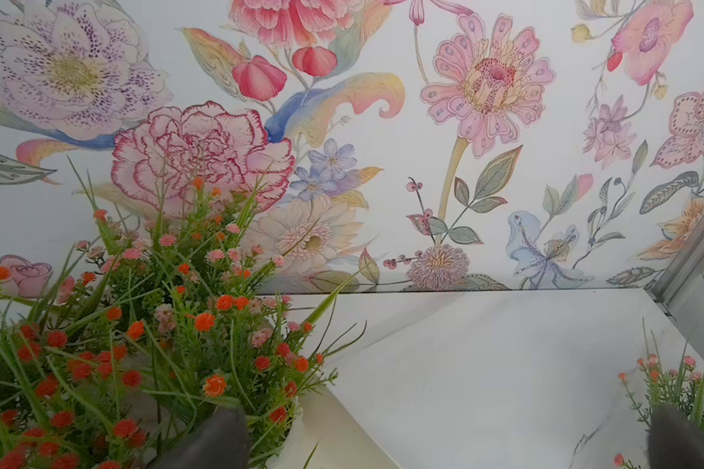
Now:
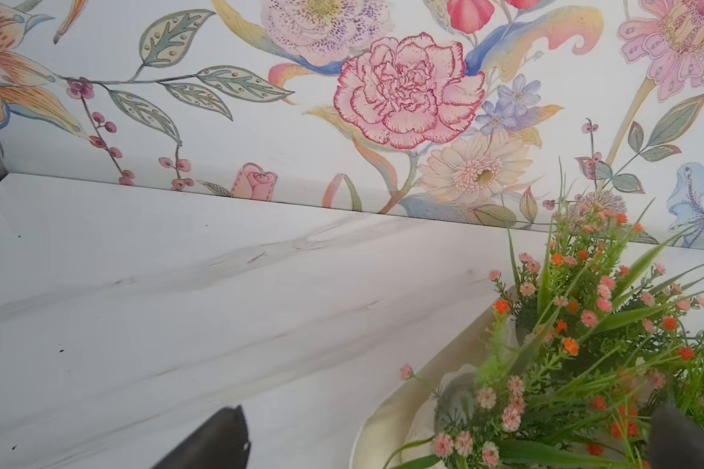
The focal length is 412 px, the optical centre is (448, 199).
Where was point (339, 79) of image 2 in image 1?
[114, 153]
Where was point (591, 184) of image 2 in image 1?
[429, 240]
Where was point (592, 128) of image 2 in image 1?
[417, 186]
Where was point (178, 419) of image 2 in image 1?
out of view
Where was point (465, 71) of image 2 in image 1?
[268, 138]
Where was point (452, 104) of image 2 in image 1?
[260, 172]
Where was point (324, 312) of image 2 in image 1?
hidden
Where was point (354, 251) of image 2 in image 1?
hidden
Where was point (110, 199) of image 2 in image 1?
out of view
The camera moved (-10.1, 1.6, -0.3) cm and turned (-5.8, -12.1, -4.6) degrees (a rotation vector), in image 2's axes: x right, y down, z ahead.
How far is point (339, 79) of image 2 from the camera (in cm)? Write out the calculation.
Same point in image 1: (114, 153)
Lens distortion: small, but non-square pixels can throw off triangulation
Depth ≈ 42.2 cm
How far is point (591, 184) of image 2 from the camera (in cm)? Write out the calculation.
Same point in image 1: (429, 240)
Lens distortion: small
With the camera's turn undone = (429, 240) rotated by (5.8, 12.1, 4.6) degrees = (515, 200)
Shift in x = 515 − 591 = -76 px
Pixels from centre = 515 − 448 = 67 px
Depth = (focal length × move right − pixels from centre × move ahead) / shift = (412 × (-10.1) − 67 × (-0.3)) / (-76) = (-4161.2 − (-20.1)) / (-76) = -4141.1 / (-76) = 54.5 cm
